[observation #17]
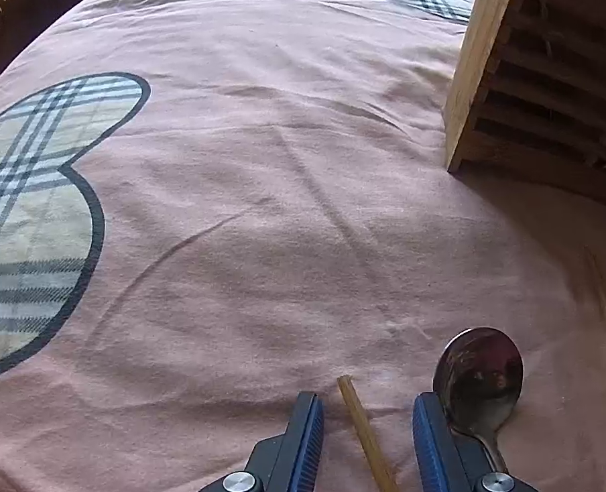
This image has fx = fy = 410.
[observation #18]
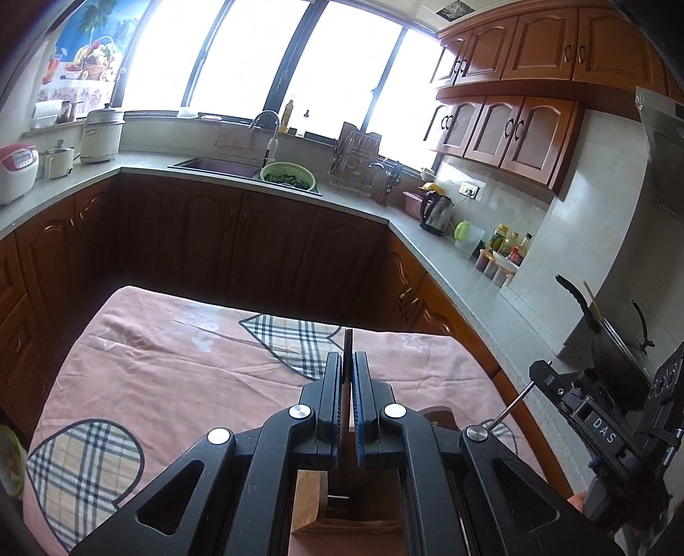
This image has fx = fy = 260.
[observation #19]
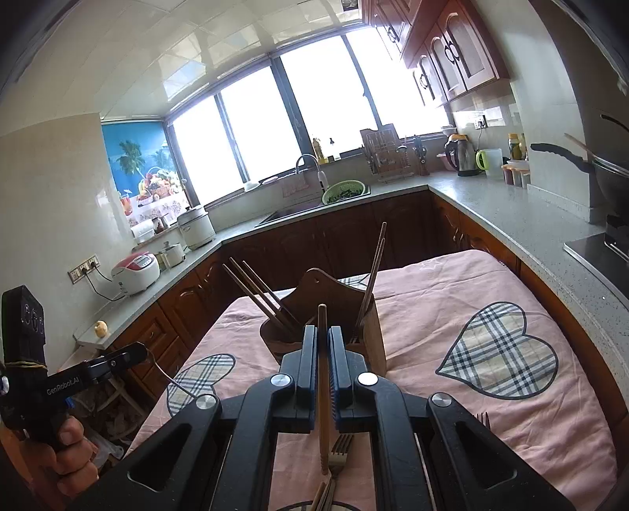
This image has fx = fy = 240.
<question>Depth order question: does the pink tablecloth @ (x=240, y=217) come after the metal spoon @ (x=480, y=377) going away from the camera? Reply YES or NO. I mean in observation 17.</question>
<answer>YES</answer>
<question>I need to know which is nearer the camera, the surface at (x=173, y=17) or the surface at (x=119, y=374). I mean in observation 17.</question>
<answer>the surface at (x=119, y=374)</answer>
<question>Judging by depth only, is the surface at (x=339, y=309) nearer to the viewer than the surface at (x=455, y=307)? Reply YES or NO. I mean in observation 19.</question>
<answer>YES</answer>
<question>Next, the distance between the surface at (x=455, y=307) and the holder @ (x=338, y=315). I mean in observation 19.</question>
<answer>about 25.0 cm</answer>
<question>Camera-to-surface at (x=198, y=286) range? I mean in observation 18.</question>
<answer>about 126.7 cm</answer>
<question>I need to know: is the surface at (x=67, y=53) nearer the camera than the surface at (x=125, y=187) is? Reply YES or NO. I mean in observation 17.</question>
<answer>NO</answer>
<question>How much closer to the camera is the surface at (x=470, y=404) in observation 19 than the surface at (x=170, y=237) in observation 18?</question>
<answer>84.8 cm</answer>
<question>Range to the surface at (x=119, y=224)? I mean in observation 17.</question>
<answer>about 15.9 cm</answer>
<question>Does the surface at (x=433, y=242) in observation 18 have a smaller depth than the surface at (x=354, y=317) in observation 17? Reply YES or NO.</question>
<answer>NO</answer>
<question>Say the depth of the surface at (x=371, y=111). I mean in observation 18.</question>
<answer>about 155.4 cm</answer>
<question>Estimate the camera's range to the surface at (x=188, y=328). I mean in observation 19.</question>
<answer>about 121.8 cm</answer>
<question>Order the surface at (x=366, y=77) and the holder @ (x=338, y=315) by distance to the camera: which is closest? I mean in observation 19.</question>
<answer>the holder @ (x=338, y=315)</answer>
